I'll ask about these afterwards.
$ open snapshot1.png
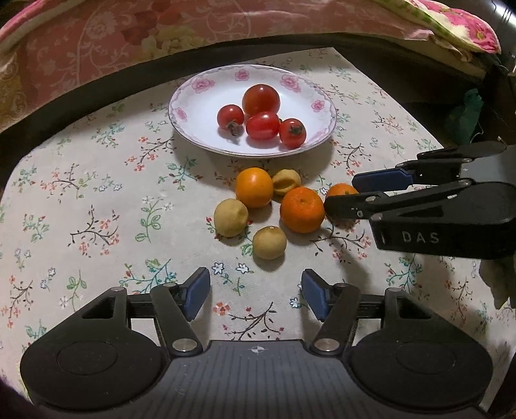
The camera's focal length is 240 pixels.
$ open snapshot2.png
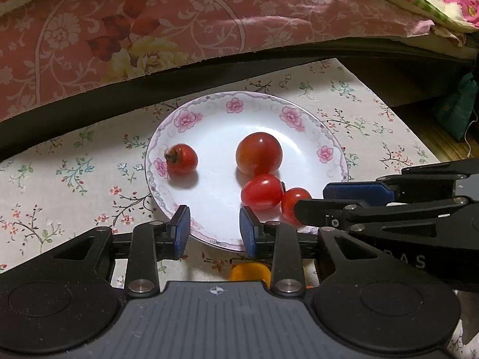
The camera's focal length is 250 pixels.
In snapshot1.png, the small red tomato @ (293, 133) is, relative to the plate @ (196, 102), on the right.
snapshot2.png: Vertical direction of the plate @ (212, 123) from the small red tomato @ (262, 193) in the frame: up
